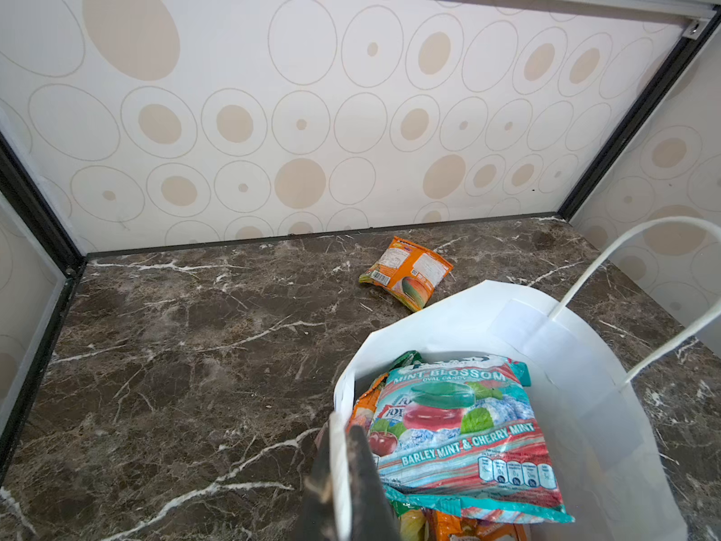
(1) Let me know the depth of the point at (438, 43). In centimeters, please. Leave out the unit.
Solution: 50.9
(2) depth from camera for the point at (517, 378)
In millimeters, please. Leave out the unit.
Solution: 259
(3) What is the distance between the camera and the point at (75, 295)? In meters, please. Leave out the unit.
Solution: 0.469
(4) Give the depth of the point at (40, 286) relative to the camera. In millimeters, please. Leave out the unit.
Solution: 478
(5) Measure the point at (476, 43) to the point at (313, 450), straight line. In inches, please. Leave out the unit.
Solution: 25.6
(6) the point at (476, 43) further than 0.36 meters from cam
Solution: Yes
